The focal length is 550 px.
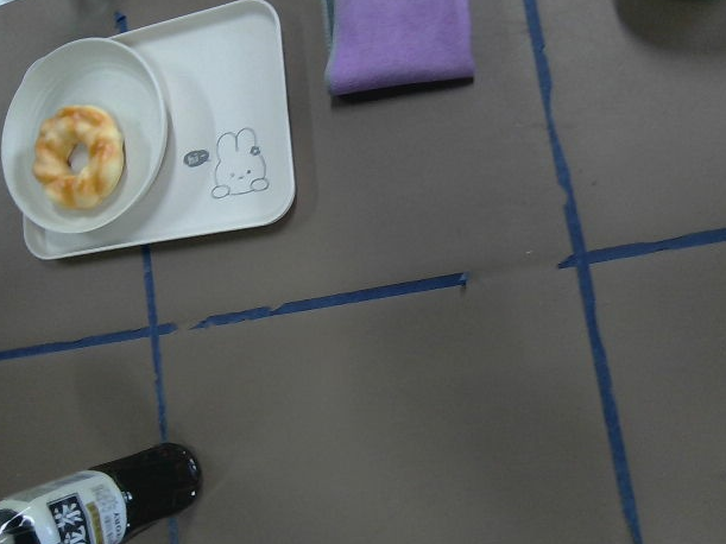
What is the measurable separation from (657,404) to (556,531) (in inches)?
4.85

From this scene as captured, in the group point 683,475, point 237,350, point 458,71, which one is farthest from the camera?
point 237,350

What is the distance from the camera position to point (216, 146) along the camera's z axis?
0.53m

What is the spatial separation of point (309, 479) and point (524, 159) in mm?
327

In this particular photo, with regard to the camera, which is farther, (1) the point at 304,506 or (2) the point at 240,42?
(2) the point at 240,42

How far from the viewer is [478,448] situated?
0.44m

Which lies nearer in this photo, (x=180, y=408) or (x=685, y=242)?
(x=685, y=242)

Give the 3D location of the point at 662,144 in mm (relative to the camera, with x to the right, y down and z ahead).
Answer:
(231, -99, 420)

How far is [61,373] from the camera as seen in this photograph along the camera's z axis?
56.4 centimetres

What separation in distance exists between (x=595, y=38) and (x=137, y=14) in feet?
1.48

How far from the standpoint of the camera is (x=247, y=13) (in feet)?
1.75

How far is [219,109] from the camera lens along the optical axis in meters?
0.53

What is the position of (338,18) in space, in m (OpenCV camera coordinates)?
(-0.023, -0.230, 0.497)

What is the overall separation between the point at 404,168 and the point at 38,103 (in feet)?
1.32

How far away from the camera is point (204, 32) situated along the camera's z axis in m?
0.55

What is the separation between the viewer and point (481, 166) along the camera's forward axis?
458 millimetres

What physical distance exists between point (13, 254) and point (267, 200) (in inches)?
11.97

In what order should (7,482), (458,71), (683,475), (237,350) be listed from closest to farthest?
(683,475) → (458,71) → (237,350) → (7,482)

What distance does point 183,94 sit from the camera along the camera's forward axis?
547mm

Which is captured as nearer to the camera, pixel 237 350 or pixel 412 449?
pixel 412 449

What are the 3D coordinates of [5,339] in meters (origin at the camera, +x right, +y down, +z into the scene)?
(-0.381, 0.072, 0.589)

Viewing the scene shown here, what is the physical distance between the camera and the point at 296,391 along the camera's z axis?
489mm

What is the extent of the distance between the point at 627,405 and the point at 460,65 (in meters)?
0.30
